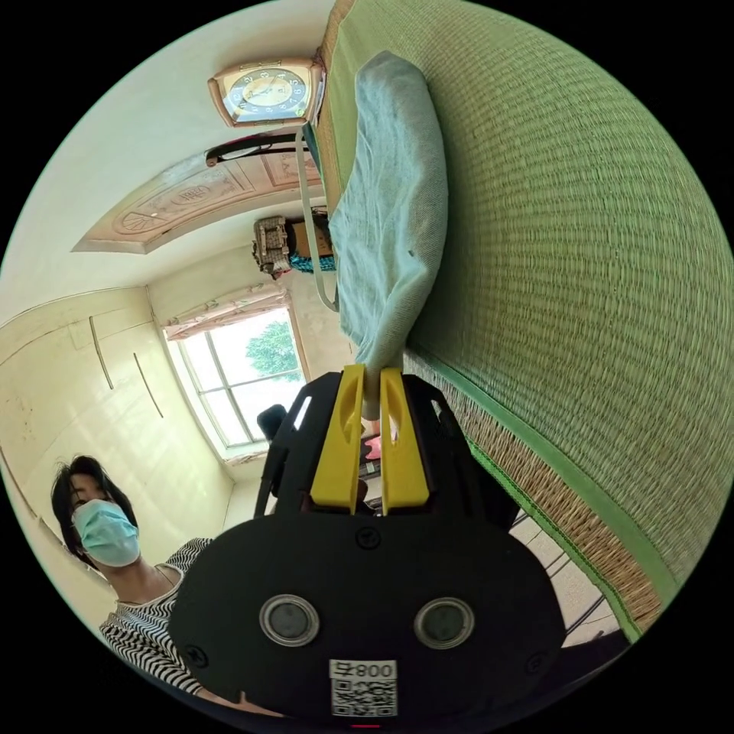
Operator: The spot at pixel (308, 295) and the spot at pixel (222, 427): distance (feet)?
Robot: 9.5
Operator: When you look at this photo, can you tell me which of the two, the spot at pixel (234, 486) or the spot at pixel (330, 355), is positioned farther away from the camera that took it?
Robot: spot at pixel (234, 486)
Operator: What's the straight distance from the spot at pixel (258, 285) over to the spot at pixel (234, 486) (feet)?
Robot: 12.8
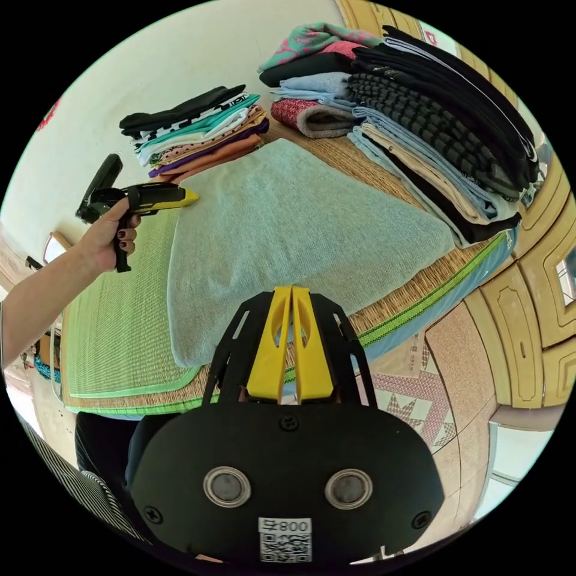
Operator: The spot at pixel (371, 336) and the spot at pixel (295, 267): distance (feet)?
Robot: 0.4
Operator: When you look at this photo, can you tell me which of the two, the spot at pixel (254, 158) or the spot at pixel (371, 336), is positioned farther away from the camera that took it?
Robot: spot at pixel (254, 158)
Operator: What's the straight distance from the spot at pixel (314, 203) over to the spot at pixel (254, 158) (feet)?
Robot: 0.7
